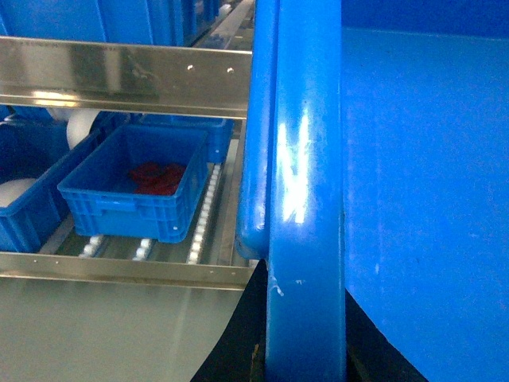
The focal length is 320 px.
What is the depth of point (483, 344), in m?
0.21
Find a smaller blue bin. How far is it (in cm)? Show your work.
Pixel: (108, 214)
Edge pixels: (68, 176), (202, 188)
Size in pixels = √((202 − 68)² + (188 − 176)²) = 135 px
True size ≈ 40.9 cm
Distance = focal length × true size ÷ size in pixels = 320 × 40.9 ÷ 135 = 96.9 cm
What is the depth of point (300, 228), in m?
0.07
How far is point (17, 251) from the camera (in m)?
0.85
